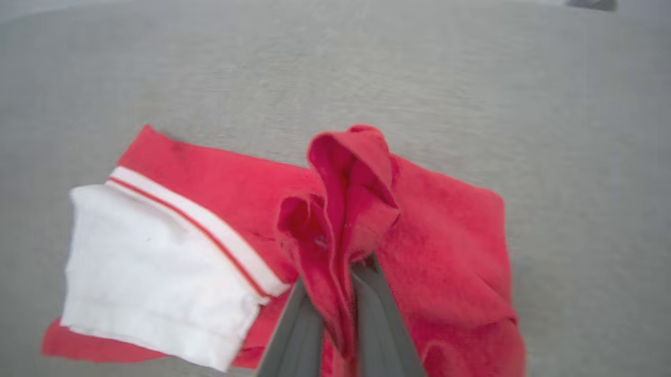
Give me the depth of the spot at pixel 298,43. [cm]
The camera is 27.2 centimetres from the spot at pixel 298,43.
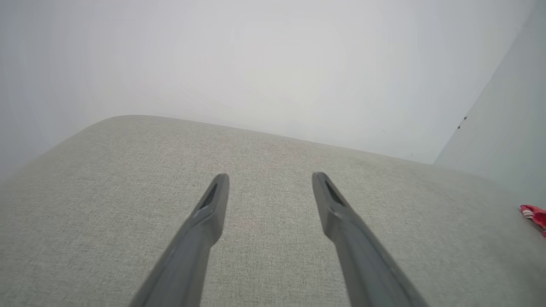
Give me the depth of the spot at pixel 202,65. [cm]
The camera is 57.8 centimetres from the spot at pixel 202,65.
